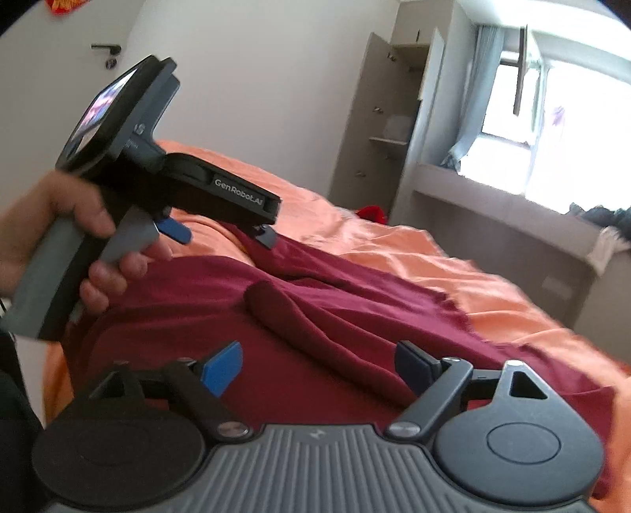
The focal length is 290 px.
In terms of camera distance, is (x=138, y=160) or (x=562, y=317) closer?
(x=138, y=160)

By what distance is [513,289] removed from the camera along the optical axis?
0.592 m

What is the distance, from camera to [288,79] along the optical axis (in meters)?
1.583

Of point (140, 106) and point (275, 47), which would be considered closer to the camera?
point (140, 106)

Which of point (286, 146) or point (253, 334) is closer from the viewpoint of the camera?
point (253, 334)

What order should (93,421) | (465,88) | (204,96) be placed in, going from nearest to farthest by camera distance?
(93,421) → (204,96) → (465,88)

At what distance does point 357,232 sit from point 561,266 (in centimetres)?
179.4

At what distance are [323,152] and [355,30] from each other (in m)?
1.059

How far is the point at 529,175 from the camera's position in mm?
1812

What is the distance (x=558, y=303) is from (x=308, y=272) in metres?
2.103

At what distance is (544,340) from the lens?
14.26 inches

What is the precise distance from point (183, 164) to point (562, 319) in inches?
91.73

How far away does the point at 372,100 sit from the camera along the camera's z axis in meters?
2.021

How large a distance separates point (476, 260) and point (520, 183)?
789 mm

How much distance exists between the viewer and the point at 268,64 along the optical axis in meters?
1.449

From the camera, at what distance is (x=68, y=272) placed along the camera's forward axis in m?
0.123

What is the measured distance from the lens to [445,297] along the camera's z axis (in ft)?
1.410

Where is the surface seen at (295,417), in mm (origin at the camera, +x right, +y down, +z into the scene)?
(-11, 71, 133)

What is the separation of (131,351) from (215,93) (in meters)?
1.680

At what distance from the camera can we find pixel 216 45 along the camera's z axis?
1.195 metres

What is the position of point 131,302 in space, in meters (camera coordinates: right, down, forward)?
(-0.140, 0.022, 0.187)

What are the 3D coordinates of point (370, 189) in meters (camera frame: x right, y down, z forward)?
(0.450, -0.724, 2.426)

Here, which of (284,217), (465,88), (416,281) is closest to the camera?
(416,281)
